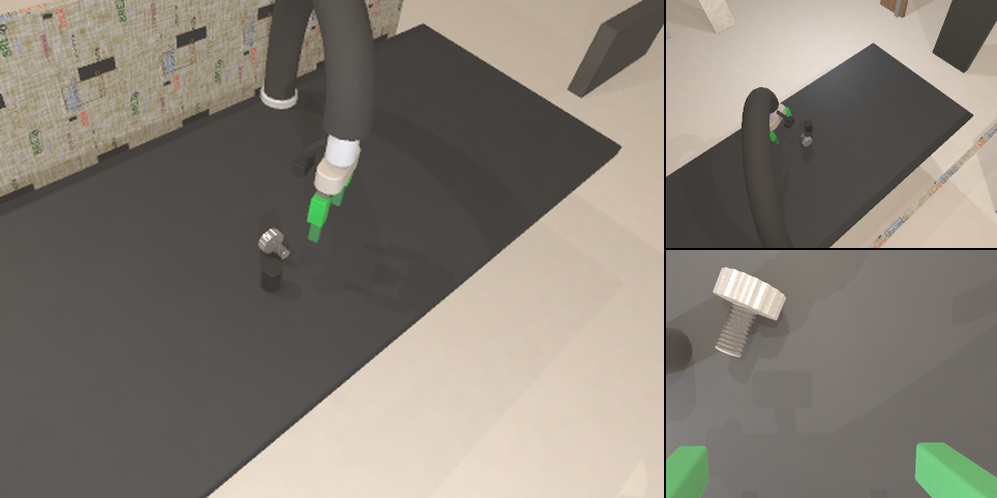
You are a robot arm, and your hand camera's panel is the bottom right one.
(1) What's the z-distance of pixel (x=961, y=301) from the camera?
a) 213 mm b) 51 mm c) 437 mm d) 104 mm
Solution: a
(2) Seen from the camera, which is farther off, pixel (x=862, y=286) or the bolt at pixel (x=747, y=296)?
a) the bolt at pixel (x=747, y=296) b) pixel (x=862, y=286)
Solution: b
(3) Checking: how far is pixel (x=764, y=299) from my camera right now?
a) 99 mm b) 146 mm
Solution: b
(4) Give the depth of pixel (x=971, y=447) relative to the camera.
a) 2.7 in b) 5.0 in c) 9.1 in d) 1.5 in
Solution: c
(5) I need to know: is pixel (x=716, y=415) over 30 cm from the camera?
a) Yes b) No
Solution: b
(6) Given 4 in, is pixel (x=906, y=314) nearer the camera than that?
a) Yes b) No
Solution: b
